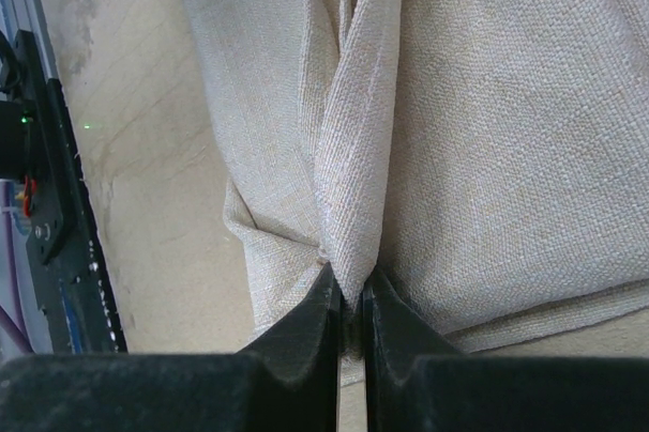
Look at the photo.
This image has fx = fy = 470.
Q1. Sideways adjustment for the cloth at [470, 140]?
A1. 1.3 inches right

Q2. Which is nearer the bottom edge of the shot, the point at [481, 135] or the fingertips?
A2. the fingertips

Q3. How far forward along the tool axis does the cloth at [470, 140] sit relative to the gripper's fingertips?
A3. 0.6 inches

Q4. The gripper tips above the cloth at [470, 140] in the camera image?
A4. no

